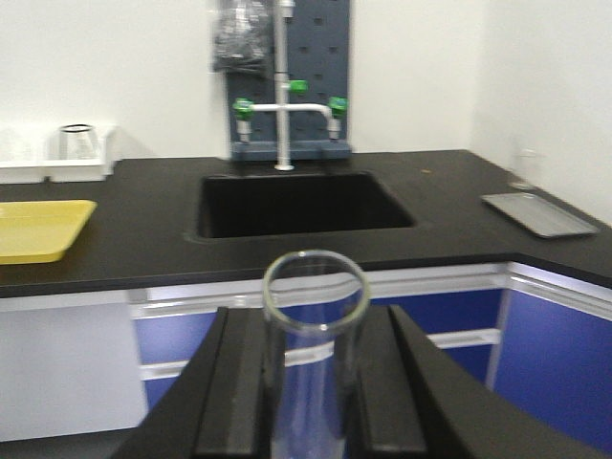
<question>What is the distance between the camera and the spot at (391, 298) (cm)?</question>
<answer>About 98cm from the camera.</answer>
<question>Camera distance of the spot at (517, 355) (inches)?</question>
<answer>It's 42in away.</answer>
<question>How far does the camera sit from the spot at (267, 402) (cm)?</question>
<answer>9cm, roughly.</answer>
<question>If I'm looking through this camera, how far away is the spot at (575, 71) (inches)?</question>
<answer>Maybe 46in.</answer>
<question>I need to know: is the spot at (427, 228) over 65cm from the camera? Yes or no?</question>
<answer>Yes.</answer>
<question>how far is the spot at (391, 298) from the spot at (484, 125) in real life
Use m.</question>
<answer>Around 0.87m, point to point.</answer>
